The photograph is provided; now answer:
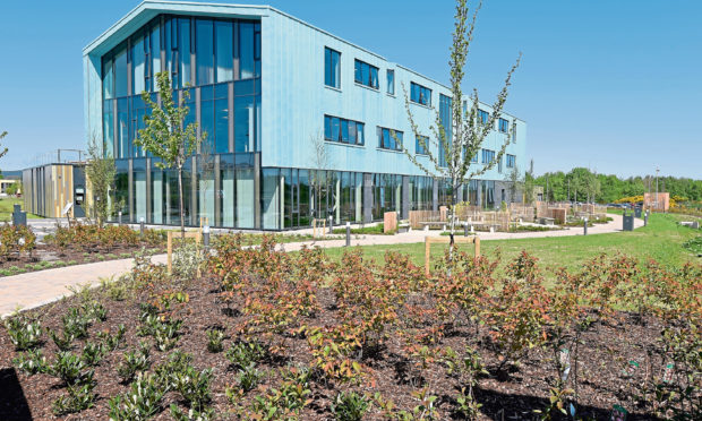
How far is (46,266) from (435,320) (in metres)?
12.1

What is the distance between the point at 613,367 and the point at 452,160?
218 inches

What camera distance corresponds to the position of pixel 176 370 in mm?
5406

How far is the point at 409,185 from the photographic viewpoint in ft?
127

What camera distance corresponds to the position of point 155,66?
31.1 m

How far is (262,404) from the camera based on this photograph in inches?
166

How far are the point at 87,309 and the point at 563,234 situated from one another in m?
23.4

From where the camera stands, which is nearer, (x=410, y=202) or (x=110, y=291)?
(x=110, y=291)

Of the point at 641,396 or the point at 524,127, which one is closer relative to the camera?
the point at 641,396

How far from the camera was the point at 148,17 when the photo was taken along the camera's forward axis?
101 feet

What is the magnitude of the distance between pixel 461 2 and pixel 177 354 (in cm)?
840

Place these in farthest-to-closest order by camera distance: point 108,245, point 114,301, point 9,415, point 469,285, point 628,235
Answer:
point 628,235
point 108,245
point 114,301
point 469,285
point 9,415

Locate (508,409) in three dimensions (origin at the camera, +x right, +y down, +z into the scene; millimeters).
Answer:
(1573, 1978, 4723)

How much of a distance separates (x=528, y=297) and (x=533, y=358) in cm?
76

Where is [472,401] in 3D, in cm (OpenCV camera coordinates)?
(123, 193, 480)

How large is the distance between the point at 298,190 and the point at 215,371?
22.1 meters

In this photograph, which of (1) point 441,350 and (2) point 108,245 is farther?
(2) point 108,245

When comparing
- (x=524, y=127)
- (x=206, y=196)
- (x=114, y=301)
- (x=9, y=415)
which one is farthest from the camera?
(x=524, y=127)

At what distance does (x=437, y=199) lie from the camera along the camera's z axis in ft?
143

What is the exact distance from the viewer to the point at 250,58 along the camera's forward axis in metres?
26.4

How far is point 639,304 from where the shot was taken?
787 cm

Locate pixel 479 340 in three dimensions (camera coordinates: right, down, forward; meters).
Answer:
(1.79, 1.81, 6.61)

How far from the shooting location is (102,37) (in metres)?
33.5
